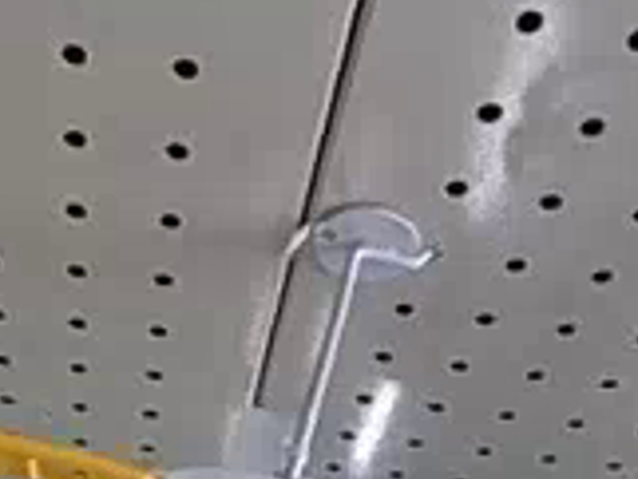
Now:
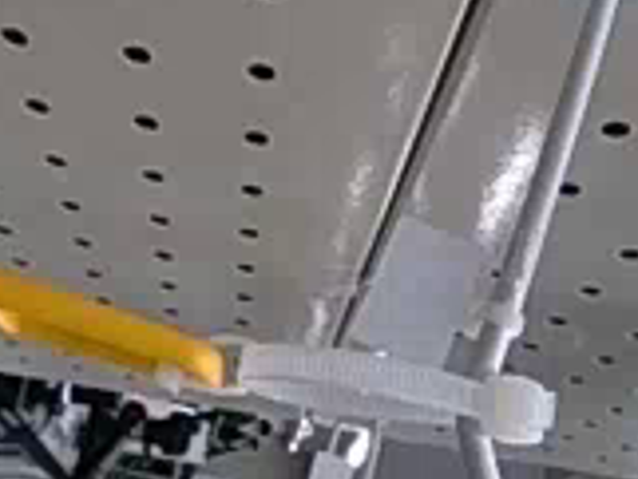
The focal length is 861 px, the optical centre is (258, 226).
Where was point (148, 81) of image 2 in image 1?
[83, 340]
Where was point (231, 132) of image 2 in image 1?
[137, 374]
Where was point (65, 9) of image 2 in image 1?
[33, 297]
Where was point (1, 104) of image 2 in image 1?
out of view
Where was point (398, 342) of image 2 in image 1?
[246, 468]
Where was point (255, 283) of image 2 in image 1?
out of view
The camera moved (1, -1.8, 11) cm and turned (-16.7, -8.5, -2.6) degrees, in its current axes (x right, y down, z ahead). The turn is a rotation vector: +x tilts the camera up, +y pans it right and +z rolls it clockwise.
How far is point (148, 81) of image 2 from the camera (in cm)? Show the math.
Match in image 1: (83, 340)
Lens distortion: small
Corrected for the turn = (83, 340) rotated by (16.7, 8.5, 2.6) degrees = (214, 82)
Disparity in x = 214 − 148 = 66 px
Pixels from centre = 214 − 258 = -44 px
Depth = (focal length × move right − pixels from centre × move ahead) ÷ disparity = (861 × 1 − (-44) × 11) ÷ 66 = (861 − (-484)) ÷ 66 = 1345 ÷ 66 = 20.4 cm
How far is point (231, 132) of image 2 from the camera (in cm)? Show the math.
Match in image 1: (137, 374)
Lens distortion: small
Corrected for the turn = (137, 374) rotated by (16.7, 8.5, 2.6) degrees = (266, 118)
Disparity in x = 266 − 231 = 35 px
Pixels from centre = 266 − 258 = 8 px
Depth = (focal length × move right − pixels from centre × move ahead) ÷ disparity = (861 × 1 − 8 × 11) ÷ 35 = (861 − 88) ÷ 35 = 773 ÷ 35 = 22.1 cm
